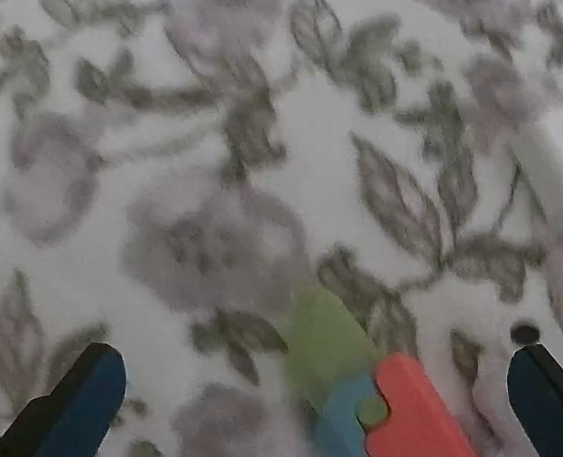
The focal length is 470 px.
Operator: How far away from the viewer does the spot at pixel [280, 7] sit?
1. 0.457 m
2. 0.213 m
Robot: 2.
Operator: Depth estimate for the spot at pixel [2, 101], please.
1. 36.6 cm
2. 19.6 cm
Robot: 2.
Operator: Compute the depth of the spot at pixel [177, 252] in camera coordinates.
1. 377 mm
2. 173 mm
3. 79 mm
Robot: 2.
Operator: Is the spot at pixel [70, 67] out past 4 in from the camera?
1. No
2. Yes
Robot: 2.
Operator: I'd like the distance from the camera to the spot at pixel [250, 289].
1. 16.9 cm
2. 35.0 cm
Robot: 1.
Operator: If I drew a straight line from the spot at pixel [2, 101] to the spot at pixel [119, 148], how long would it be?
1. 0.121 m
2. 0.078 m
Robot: 2.
